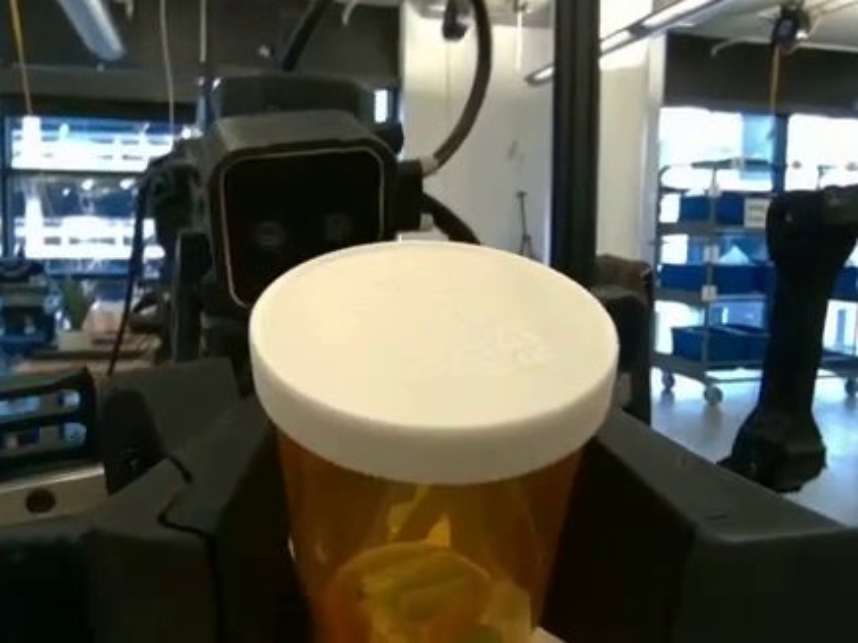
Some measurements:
I'm about to grab the white cap. How wide is it, in centimetres? Write numbers in words.
Four centimetres

Depth reading at the white cap, in centimetres? Write numbers in words.
Seven centimetres

